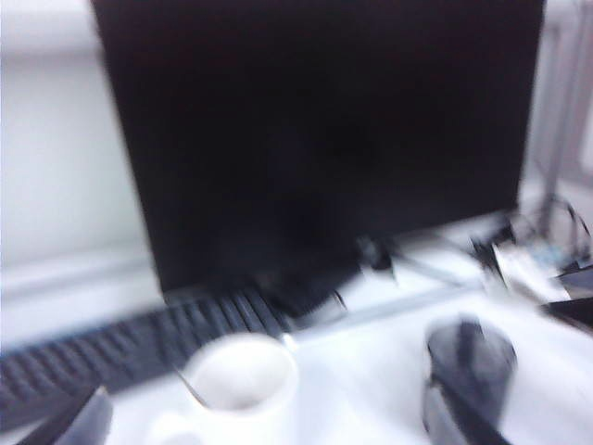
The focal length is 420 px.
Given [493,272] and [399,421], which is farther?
[493,272]

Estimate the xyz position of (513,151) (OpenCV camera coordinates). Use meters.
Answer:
(0.303, -0.104, 0.611)

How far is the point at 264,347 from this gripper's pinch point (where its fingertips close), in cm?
27.8

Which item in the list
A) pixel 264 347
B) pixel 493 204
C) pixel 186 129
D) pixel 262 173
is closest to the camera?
pixel 264 347

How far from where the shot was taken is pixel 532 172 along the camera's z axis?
2.687ft

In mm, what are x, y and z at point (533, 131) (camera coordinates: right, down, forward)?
(435, -176, 805)

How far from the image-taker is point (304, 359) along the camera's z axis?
51.4 cm

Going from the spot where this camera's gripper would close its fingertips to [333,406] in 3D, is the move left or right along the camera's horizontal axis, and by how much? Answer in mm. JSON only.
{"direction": "right", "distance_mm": 40}

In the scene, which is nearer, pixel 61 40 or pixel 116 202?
pixel 61 40

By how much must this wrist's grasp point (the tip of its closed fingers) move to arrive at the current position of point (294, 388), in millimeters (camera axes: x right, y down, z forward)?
(1, 90, 230)

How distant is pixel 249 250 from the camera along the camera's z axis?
52.2cm

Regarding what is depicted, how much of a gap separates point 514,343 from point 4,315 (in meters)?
0.638

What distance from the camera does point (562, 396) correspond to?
1.468ft

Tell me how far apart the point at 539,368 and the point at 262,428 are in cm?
35.0

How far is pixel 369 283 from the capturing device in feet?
2.156

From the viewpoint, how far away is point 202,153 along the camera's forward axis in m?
0.455

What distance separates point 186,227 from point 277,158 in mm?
131

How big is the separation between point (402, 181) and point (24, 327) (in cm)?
52.6

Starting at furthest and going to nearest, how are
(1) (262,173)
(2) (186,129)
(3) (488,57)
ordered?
(3) (488,57)
(1) (262,173)
(2) (186,129)

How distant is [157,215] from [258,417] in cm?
25.6

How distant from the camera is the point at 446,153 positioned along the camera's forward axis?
1.871 feet

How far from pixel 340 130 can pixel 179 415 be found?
13.49 inches

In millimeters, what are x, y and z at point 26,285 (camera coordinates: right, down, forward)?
(-348, 77, 529)

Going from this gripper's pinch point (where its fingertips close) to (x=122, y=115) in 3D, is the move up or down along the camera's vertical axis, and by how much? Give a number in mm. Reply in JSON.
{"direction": "up", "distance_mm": 144}

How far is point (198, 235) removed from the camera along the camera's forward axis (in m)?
0.490

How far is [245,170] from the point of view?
1.571 feet

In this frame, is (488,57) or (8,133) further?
(488,57)
